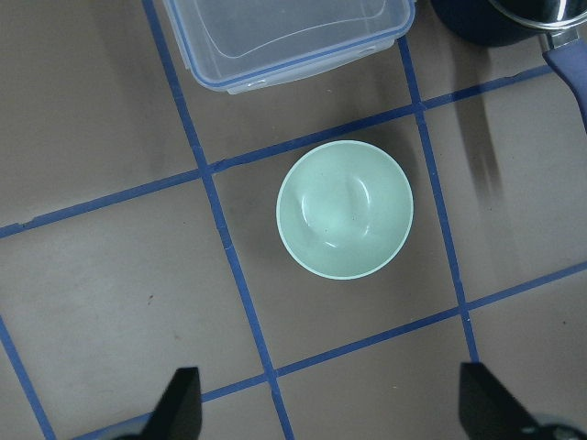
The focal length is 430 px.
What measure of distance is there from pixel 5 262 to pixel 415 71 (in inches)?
18.37

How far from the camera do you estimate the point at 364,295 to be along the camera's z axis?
0.48 meters

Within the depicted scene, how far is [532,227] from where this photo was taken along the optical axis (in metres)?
0.50

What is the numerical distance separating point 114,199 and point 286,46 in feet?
0.77

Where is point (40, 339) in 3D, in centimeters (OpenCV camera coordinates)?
(-26.5, 12.4, 44.2)

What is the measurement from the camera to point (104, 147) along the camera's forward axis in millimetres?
425

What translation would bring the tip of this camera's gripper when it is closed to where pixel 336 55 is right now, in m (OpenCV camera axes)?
(0.023, -0.199, 0.207)

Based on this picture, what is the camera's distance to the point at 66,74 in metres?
0.41

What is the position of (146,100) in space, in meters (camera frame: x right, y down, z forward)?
(-0.148, -0.119, 0.425)

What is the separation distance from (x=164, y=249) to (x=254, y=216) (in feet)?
0.33

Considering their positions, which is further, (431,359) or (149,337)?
(431,359)

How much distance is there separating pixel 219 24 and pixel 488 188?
34.1cm

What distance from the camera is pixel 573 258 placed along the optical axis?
0.51 metres

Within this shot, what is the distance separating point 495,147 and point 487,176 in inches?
1.33

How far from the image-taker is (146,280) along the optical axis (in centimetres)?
44.9

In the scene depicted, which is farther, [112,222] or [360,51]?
[112,222]

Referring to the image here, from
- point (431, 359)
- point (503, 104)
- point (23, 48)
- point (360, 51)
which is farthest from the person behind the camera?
point (431, 359)

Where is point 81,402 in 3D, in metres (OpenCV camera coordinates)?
(-0.230, 0.197, 0.457)

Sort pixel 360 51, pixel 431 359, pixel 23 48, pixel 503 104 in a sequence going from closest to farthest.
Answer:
pixel 360 51, pixel 23 48, pixel 503 104, pixel 431 359

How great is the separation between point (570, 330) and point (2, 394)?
2.156 feet

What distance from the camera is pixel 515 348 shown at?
0.52 metres

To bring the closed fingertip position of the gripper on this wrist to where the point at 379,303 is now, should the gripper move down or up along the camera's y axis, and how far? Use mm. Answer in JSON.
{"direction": "down", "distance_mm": 39}

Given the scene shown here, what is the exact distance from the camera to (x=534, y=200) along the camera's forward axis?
1.628ft

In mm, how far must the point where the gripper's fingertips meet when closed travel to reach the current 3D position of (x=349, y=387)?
368

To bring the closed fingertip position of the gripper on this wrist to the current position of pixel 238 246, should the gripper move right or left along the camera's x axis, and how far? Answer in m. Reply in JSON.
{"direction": "left", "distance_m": 0.073}

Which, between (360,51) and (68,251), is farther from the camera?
(68,251)

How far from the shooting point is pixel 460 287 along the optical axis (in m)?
0.50
